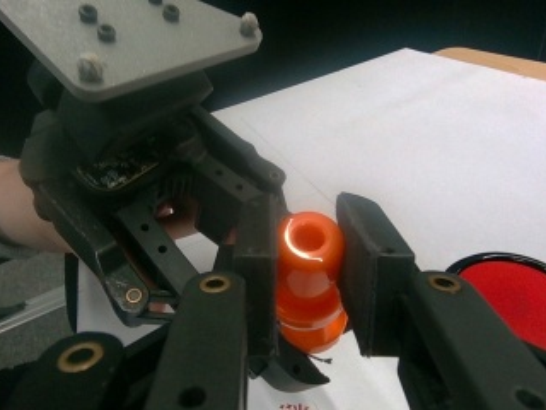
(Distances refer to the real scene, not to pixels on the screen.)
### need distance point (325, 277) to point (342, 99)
15.5 inches

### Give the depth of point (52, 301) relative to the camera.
50.3 inches

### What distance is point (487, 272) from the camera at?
7.9 inches

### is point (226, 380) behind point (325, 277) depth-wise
No

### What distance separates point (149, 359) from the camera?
2.5 inches

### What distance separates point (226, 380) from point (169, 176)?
4.5 inches

